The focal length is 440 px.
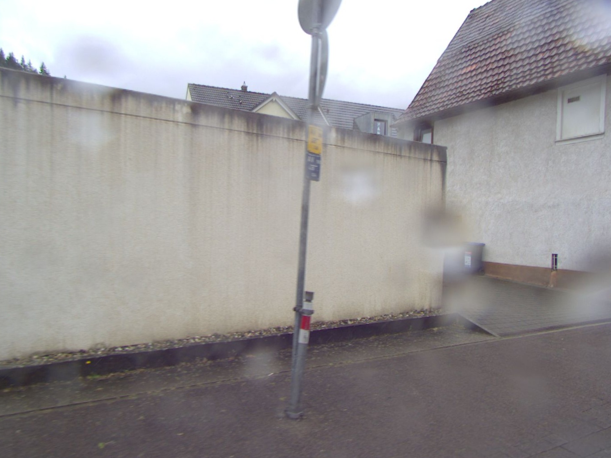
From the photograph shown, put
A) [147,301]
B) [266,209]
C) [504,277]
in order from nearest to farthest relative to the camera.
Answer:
[147,301] → [266,209] → [504,277]

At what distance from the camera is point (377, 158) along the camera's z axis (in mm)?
6256

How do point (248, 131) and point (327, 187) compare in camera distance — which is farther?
point (327, 187)

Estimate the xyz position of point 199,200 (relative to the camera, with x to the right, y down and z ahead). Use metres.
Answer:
(-1.15, -0.29, 4.72)

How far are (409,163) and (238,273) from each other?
123 inches

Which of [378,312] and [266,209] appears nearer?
[266,209]

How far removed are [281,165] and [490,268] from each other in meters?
9.87

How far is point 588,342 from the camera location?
622cm

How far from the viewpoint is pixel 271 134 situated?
520 cm

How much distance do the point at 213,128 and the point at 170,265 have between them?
59.0 inches

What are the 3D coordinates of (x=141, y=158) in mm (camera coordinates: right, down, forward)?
(-1622, -670, 4285)

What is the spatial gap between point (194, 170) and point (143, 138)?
61 cm

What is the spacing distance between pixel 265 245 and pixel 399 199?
233 cm

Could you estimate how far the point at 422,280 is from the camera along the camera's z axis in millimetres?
6866

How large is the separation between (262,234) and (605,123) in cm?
904

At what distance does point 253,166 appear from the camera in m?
5.11

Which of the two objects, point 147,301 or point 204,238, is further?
point 204,238

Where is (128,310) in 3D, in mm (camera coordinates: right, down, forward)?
(-1764, 776, 4277)

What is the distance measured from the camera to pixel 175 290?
458 cm

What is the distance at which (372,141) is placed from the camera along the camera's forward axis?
6.18m

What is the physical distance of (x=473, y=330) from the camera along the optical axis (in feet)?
21.3

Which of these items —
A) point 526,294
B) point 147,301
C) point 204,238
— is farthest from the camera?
point 526,294

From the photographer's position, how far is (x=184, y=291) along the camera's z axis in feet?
15.2
